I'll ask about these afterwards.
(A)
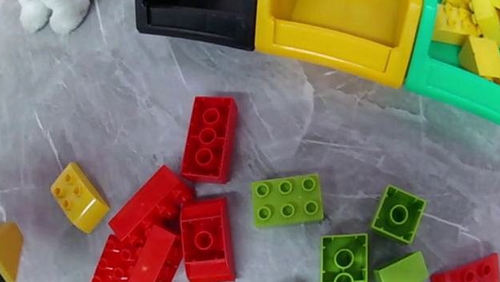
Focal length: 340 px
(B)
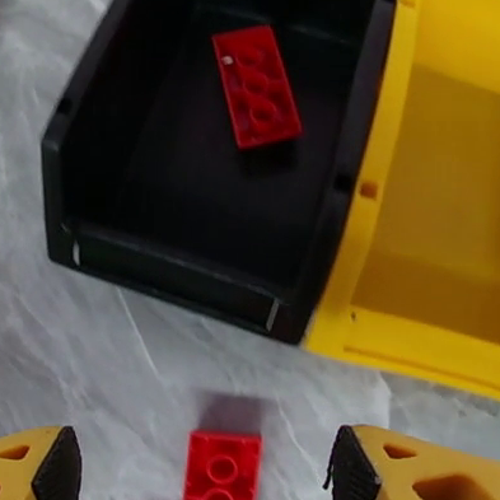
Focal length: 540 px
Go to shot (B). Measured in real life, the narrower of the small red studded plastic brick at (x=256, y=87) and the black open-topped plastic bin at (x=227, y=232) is the small red studded plastic brick.
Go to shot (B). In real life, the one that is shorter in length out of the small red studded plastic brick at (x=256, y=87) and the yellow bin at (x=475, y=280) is the small red studded plastic brick.
